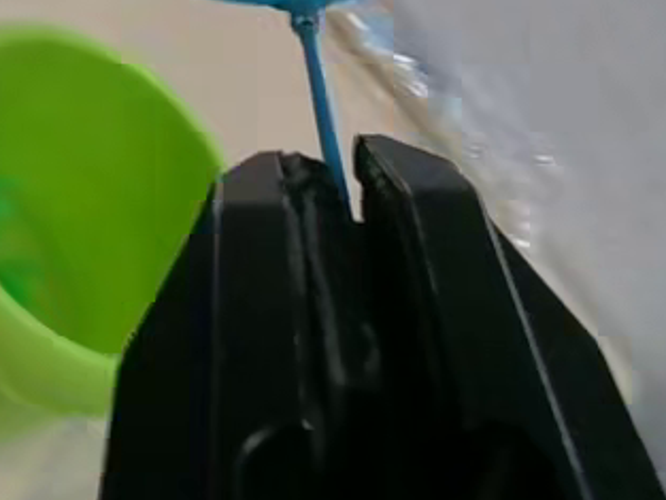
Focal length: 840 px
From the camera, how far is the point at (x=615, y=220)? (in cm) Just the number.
68.1

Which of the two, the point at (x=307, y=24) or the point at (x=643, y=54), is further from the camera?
point at (x=643, y=54)

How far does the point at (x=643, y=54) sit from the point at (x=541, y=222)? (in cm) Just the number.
15.2

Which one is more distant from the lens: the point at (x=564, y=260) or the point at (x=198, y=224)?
point at (x=564, y=260)

